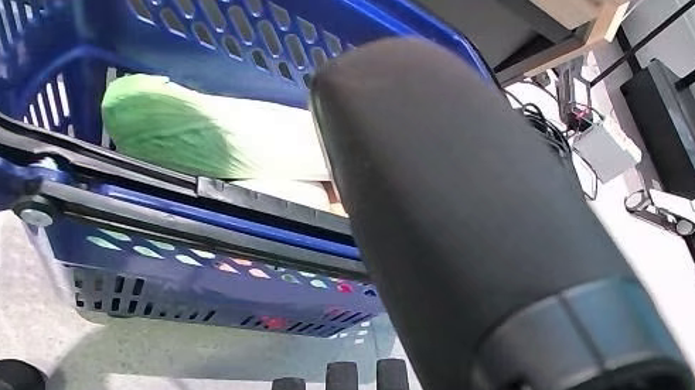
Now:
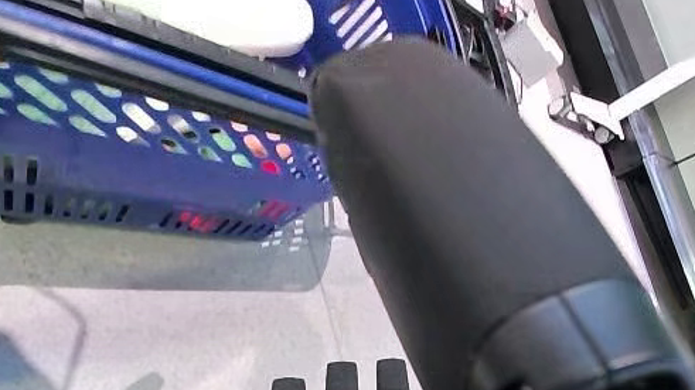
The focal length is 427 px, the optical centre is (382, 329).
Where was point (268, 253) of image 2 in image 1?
[334, 346]
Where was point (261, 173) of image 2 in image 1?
[335, 291]
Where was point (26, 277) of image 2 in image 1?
[119, 366]
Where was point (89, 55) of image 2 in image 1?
[196, 227]
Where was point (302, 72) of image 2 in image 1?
hidden
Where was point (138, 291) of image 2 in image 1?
[212, 382]
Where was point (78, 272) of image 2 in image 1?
[164, 362]
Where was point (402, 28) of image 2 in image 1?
hidden
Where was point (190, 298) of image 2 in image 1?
out of view
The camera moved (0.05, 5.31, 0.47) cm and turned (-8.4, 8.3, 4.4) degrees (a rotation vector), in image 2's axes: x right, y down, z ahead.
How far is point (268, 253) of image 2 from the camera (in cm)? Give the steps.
Match in image 1: (334, 346)
Lens distortion: small
Without the rotation = (334, 346) rotated by (8.4, -8.3, -4.4) degrees = (269, 289)
Parallax in y = 289 - 253 = 36 px
Pixels from centre = 289 - 329 = -40 px
Depth = (focal length * move down - pixels from centre * move ahead) / parallax = (427 * 5.31 - (-40) * 0.47) / 36 = (2267.37 - (-18.8)) / 36 = 2286.17 / 36 = 63.5 cm
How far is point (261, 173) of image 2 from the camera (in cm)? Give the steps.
Match in image 1: (335, 291)
Lens distortion: small
Without the rotation = (335, 291) rotated by (8.4, -8.3, -4.4) degrees = (263, 231)
Parallax in y = 231 - 173 = 58 px
Pixels from centre = 231 - 329 = -98 px
Depth = (focal length * move down - pixels from centre * move ahead) / parallax = (427 * 5.31 - (-98) * 0.47) / 58 = (2267.37 - (-46.06)) / 58 = 2313.43 / 58 = 39.9 cm
